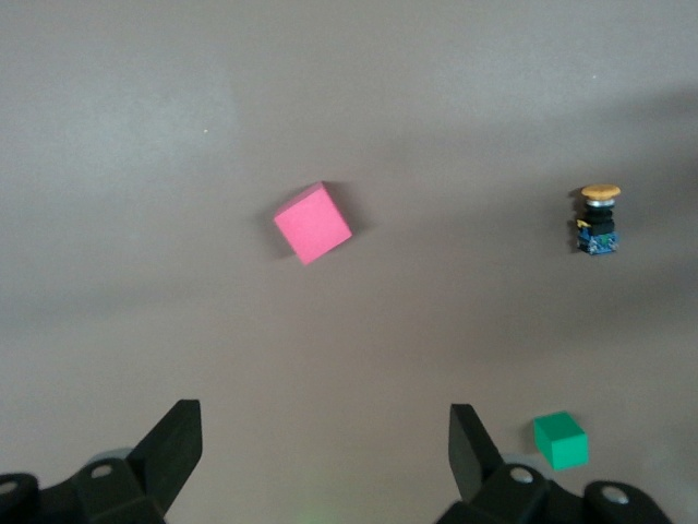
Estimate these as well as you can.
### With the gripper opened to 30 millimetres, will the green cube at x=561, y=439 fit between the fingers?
No.

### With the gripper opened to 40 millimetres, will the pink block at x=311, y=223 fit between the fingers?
No.

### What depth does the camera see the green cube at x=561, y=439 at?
558 millimetres.

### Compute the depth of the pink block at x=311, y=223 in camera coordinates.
431 millimetres.

